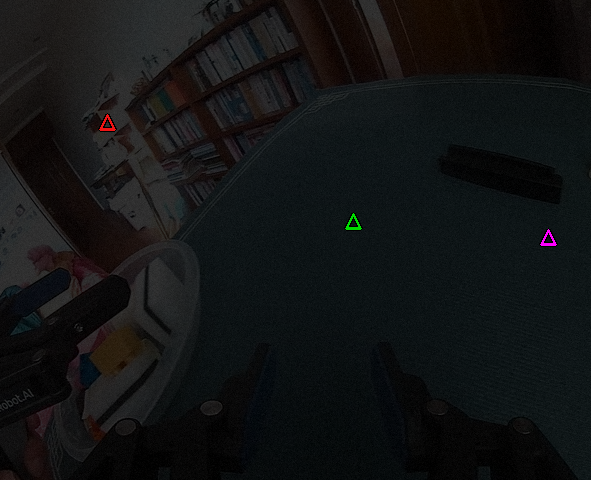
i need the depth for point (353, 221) Approximately 22.5 cm.
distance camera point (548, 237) The camera is 13.4 cm from point (548, 237).
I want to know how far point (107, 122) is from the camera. Roughly 215.0 cm from the viewpoint.
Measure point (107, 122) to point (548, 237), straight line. Best guess: 296.4 cm.
